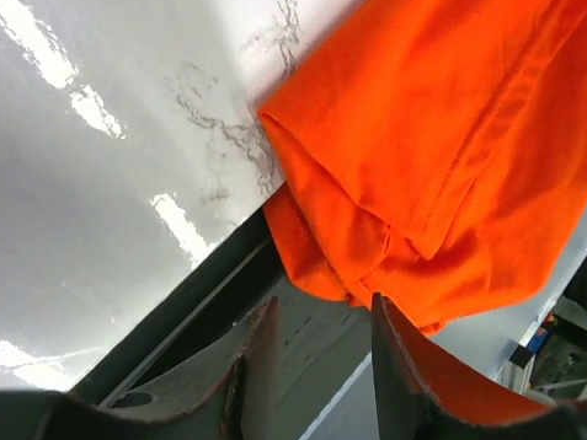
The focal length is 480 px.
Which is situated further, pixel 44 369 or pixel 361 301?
pixel 361 301

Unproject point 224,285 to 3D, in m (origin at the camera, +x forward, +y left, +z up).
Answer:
(0.185, 0.026, -0.025)

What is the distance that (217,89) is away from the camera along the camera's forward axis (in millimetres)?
145

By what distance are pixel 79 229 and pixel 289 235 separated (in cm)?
8.2

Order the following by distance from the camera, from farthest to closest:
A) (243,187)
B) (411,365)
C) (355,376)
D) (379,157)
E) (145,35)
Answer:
(355,376)
(379,157)
(243,187)
(145,35)
(411,365)

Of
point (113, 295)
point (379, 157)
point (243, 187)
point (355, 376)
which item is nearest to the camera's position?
point (113, 295)

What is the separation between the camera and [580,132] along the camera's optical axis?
242 mm

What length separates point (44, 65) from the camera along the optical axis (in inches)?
4.39

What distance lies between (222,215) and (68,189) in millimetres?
52

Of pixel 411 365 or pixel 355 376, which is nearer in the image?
pixel 411 365

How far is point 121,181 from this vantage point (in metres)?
0.135

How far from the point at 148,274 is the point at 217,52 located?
7.0 centimetres

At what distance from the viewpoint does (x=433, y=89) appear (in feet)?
0.648

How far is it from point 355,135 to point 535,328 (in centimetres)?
66.9

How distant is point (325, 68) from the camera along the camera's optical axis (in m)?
0.161

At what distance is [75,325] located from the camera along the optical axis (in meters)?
0.143

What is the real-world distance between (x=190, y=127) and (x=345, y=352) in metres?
0.168

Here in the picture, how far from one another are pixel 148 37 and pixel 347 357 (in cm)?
20.1

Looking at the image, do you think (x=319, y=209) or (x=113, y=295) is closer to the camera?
(x=113, y=295)

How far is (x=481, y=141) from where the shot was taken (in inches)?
8.58

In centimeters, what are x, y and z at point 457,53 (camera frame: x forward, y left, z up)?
(19.7, -6.7, 6.8)

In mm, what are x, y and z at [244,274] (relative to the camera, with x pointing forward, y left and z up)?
(189, 19, -22)

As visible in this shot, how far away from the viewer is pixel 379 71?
173 millimetres
